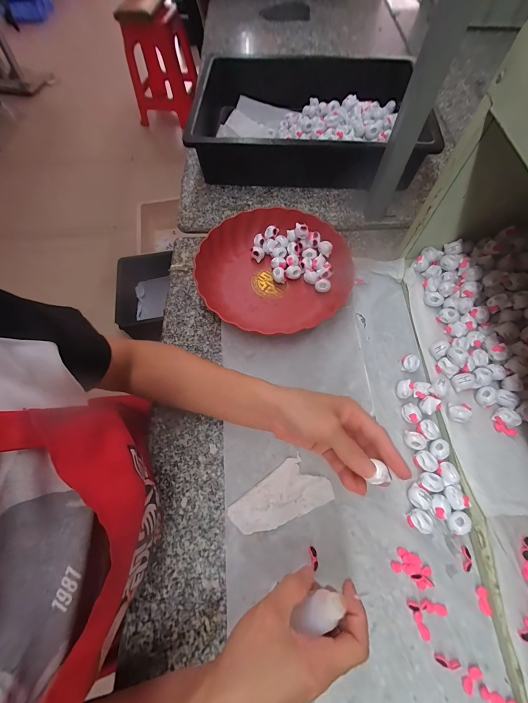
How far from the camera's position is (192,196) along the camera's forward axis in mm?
563

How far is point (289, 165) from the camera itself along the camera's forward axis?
52.7 centimetres

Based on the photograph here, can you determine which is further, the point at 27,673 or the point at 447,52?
the point at 447,52

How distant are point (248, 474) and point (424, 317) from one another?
1.137 feet

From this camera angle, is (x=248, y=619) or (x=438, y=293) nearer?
(x=248, y=619)

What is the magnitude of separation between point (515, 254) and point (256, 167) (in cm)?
45.7

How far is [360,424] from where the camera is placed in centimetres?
26.7

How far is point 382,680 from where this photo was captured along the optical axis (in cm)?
27.1

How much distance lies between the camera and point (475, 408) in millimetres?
363

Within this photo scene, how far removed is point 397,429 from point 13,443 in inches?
15.33

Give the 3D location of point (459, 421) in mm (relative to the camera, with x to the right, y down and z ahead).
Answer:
(249, 89, 347)

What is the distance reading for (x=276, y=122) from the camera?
610 millimetres

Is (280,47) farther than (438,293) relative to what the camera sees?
Yes

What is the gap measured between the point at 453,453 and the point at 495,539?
0.297 feet

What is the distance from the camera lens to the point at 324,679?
0.640 feet

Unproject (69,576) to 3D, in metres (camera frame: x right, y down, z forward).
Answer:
(-0.124, 0.144, 0.175)

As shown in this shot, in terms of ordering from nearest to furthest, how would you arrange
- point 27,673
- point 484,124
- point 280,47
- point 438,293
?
point 27,673 → point 484,124 → point 438,293 → point 280,47

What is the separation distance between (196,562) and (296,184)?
65.2 cm

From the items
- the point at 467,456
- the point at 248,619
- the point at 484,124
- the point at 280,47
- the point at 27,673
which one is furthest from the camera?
the point at 280,47

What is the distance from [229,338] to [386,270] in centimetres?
28.7

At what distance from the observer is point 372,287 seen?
0.458 metres

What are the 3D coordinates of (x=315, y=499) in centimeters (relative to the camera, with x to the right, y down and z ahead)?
(6.4, 18.1, 33.4)

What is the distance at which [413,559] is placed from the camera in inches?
12.11
